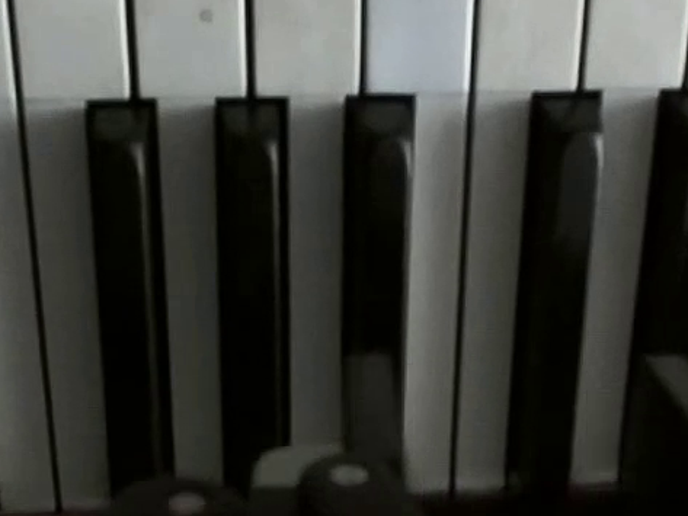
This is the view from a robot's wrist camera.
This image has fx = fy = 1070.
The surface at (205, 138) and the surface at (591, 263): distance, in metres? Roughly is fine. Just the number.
0.09

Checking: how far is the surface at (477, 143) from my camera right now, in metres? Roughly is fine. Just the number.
0.23

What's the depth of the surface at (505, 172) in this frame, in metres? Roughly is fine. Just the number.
0.24

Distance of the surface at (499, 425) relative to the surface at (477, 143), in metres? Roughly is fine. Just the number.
0.07

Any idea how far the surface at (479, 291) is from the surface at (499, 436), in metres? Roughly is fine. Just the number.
0.04

